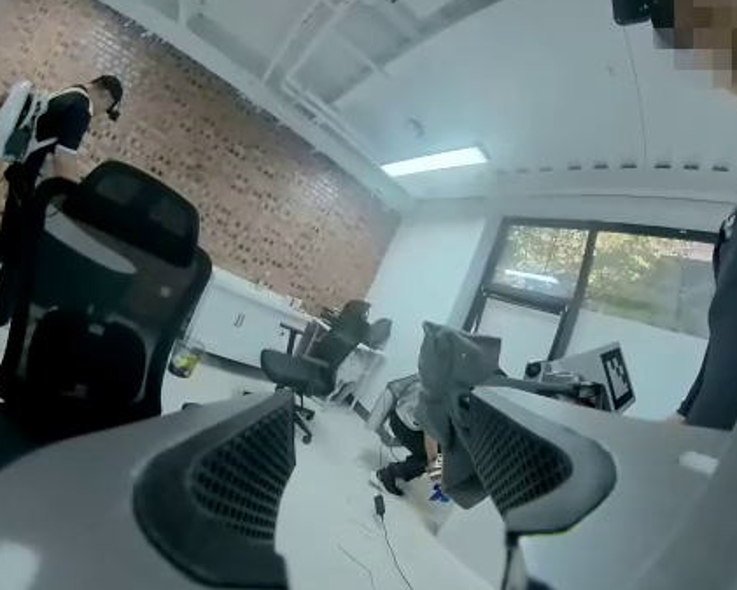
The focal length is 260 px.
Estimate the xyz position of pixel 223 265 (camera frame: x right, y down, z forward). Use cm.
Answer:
(-149.6, -28.2, 254.6)

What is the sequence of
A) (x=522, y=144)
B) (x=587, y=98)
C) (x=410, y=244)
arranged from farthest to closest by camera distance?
(x=410, y=244) > (x=522, y=144) > (x=587, y=98)

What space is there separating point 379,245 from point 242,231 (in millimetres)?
1786

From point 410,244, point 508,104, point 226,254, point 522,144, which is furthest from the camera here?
point 410,244

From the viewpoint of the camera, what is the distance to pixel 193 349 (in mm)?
2049

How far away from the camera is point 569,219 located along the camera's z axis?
85.07 inches

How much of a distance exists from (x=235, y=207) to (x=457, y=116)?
2.312m

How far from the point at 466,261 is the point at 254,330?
223.7 centimetres

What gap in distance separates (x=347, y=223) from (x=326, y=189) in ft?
1.625

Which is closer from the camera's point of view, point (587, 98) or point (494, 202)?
point (587, 98)

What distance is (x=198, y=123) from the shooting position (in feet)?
6.706

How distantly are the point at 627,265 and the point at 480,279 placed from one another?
4.715ft

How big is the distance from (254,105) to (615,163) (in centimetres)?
351.7

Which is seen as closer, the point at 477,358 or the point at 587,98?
the point at 477,358

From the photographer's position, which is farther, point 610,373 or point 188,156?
point 188,156

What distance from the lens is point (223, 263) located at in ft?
8.341

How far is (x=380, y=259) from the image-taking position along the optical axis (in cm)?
366.4

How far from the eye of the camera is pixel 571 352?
1.867m

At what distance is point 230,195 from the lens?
241.5 cm

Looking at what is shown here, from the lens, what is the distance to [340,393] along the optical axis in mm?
2914

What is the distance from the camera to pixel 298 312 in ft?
8.687

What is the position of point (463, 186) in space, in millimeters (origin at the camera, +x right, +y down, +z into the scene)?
(1123, -1287, 2859)

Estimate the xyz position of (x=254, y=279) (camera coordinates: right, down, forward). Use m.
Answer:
(-1.233, -0.156, 2.765)
